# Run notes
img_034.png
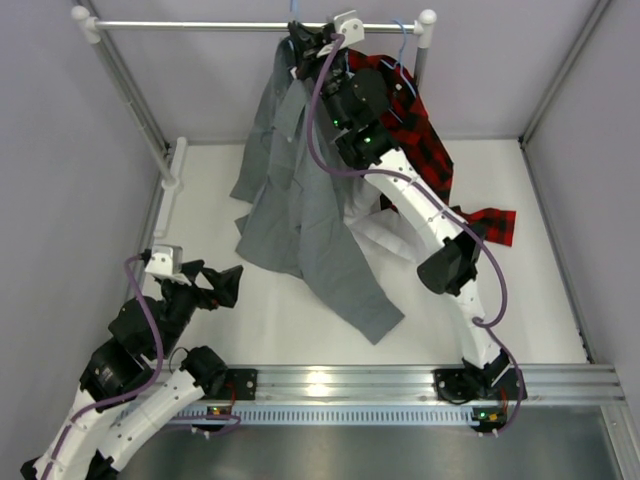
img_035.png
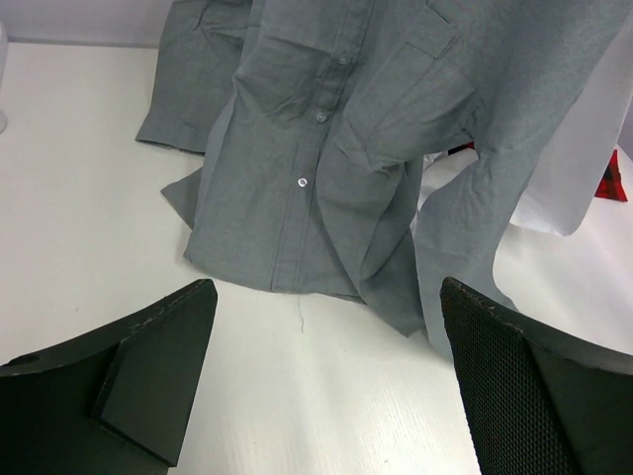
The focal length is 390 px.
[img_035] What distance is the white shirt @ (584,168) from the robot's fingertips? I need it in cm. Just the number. 45.0
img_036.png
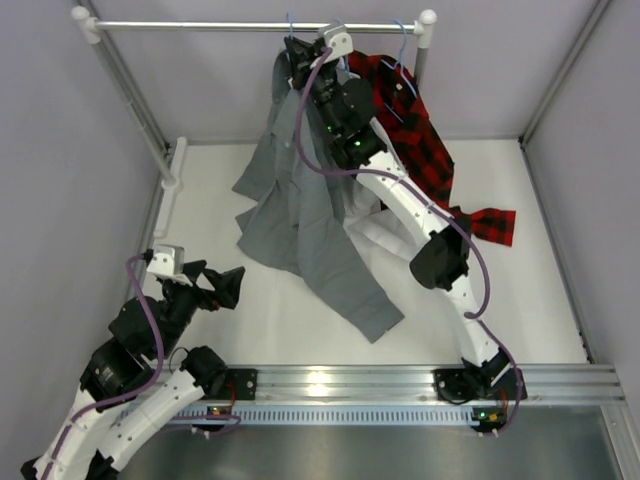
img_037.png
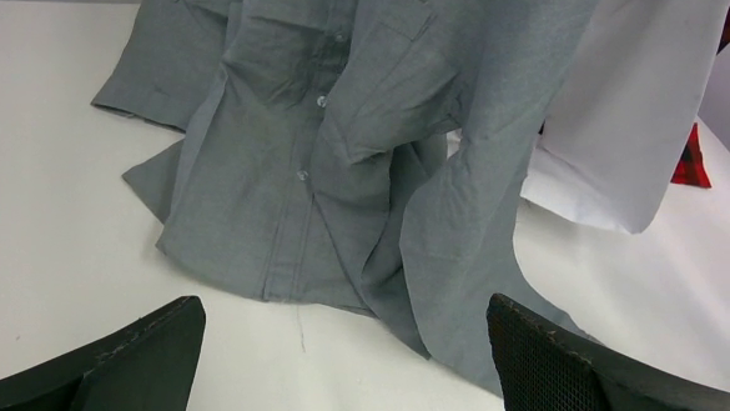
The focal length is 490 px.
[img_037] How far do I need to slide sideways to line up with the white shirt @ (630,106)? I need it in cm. 27.2 right
